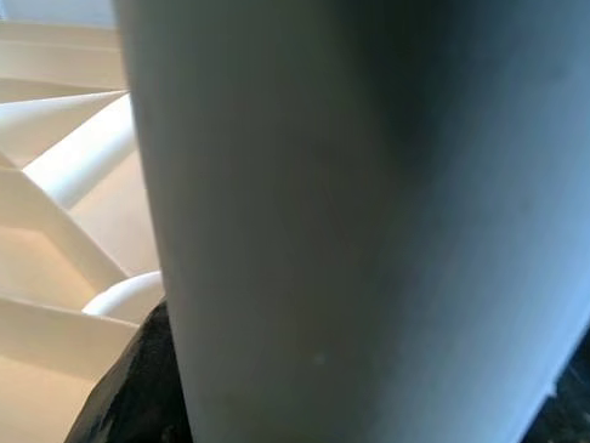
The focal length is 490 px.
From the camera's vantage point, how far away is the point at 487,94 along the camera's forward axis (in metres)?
0.040

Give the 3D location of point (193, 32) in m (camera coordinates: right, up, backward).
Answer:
(-0.009, 0.017, -0.045)

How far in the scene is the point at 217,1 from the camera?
43 mm

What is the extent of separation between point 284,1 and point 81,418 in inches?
2.13

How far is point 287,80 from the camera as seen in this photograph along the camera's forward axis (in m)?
0.044

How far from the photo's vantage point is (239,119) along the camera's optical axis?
0.047 metres

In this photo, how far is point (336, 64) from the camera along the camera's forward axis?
0.137 feet

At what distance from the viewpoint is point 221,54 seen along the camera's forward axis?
4.5 cm

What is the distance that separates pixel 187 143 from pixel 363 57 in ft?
0.065

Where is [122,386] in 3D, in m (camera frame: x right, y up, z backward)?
(-0.022, -0.021, -0.061)

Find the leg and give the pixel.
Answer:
(372, 234)

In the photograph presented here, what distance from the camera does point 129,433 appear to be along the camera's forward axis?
56 millimetres

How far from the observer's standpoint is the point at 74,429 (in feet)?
0.195
